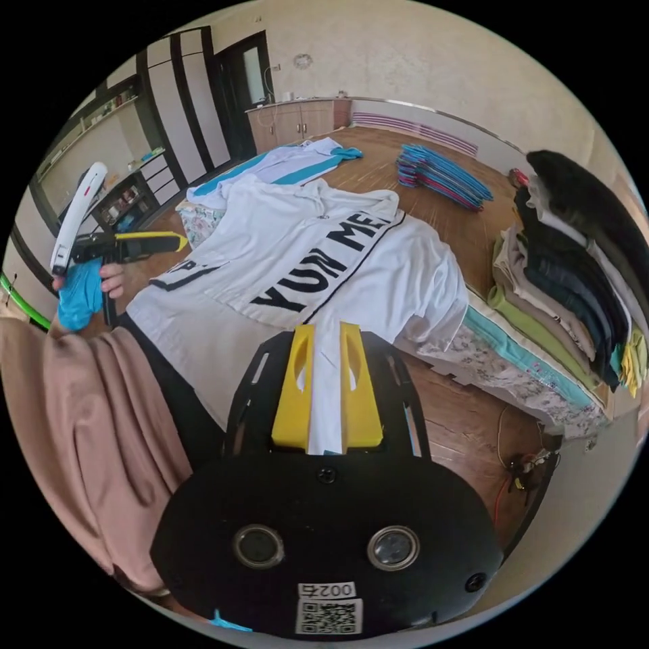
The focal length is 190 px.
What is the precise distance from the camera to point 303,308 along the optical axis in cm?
33.9

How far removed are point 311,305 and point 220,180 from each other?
42.23 inches

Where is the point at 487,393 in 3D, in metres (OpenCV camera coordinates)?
(1.081, 0.445, 0.952)

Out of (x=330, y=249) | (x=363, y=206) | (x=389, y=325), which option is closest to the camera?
(x=389, y=325)

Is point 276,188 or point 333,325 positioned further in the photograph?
point 276,188

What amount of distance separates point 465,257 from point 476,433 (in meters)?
1.087

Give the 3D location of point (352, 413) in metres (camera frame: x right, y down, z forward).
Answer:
(0.010, 0.033, 0.067)

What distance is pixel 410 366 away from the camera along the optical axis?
105.6 cm

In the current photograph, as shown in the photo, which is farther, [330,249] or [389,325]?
[330,249]

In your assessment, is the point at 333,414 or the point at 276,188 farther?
the point at 276,188

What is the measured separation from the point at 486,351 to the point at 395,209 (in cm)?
58.0

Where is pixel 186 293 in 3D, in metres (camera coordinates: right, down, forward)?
(-0.301, -0.071, 0.337)

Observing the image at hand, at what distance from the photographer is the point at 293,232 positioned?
1.658 feet

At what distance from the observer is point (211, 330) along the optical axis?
0.288 metres

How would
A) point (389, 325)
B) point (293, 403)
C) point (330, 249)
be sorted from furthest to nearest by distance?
point (330, 249) → point (389, 325) → point (293, 403)

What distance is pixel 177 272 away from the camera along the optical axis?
1.214ft

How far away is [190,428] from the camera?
7.37 inches

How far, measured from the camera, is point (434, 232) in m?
0.465

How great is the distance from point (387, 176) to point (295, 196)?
52.6 cm

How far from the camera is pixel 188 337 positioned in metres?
0.269

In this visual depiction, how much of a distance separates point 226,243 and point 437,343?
0.765 metres

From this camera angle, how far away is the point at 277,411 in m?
0.067
